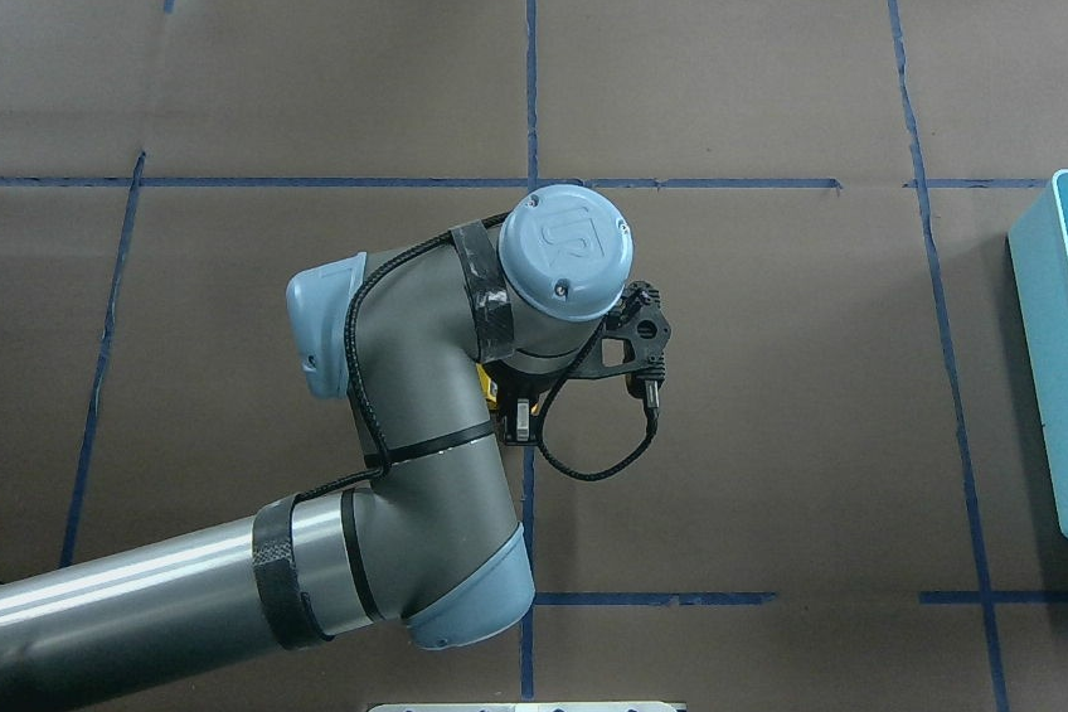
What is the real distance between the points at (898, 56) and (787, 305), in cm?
32.3
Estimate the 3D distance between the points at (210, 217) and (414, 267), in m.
0.481
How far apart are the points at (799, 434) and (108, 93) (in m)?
0.784
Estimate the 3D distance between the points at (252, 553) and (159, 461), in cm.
38.4
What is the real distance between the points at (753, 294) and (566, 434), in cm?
22.9
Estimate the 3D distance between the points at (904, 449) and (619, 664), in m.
0.321
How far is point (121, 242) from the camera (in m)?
0.866
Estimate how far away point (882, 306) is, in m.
0.853
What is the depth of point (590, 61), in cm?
94.7
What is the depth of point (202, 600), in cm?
45.5
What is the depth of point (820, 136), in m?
0.925
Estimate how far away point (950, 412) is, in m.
0.819
